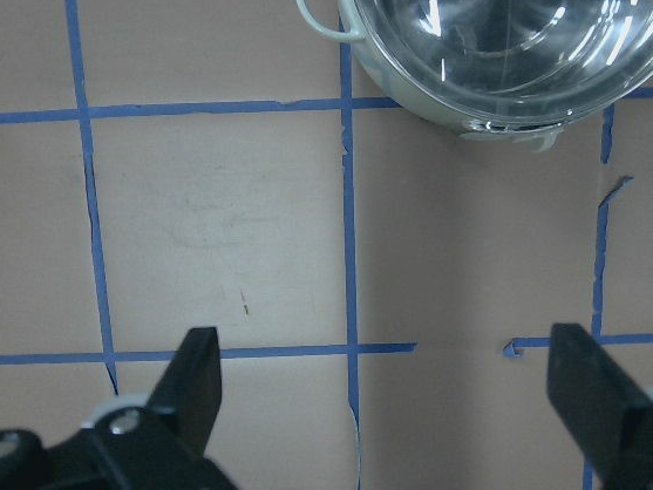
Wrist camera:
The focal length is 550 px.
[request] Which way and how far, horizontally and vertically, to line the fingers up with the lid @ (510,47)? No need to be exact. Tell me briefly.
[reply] 5 inches to the right and 4 inches up, then it's aligned.
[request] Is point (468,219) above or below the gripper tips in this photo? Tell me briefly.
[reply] Point (468,219) appears above the gripper tips in the photo.
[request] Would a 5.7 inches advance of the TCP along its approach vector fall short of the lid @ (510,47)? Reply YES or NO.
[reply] YES
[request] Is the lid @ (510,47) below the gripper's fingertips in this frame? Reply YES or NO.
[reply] NO.
